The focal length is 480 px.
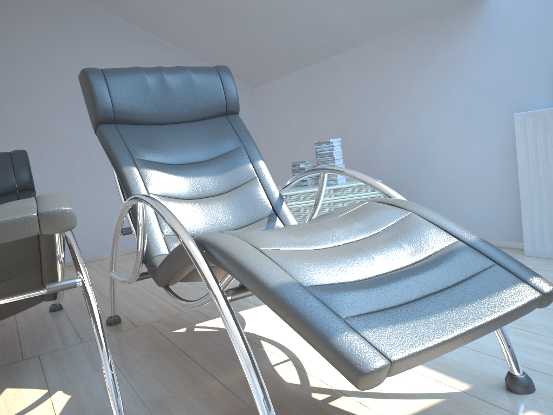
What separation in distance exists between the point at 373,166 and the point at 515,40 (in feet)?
4.66

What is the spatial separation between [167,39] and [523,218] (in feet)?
11.7

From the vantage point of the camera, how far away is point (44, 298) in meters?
1.86

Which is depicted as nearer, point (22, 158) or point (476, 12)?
point (22, 158)

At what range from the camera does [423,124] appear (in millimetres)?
3328

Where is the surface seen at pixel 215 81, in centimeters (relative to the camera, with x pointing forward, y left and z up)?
(243, 31, 64)

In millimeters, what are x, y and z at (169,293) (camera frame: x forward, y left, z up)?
(1691, 377, -302)

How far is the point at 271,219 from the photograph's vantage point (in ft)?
6.94

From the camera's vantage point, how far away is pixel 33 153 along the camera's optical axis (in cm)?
416

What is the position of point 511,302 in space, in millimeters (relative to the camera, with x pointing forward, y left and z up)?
(1069, -525, -212)

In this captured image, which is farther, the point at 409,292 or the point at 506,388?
the point at 506,388

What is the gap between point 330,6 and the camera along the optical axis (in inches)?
131

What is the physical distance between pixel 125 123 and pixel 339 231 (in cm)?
130

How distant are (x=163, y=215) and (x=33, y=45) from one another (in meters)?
3.59

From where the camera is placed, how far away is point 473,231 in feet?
10.2

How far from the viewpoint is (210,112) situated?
7.88 ft

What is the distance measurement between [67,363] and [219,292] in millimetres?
1214

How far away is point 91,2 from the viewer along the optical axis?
14.3 feet

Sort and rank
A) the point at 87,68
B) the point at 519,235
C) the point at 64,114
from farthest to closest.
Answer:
the point at 64,114 > the point at 519,235 > the point at 87,68

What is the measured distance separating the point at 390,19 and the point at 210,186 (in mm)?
1966

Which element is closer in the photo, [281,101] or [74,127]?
[74,127]

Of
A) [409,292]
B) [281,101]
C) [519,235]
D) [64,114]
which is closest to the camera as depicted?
[409,292]

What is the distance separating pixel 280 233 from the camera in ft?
4.29
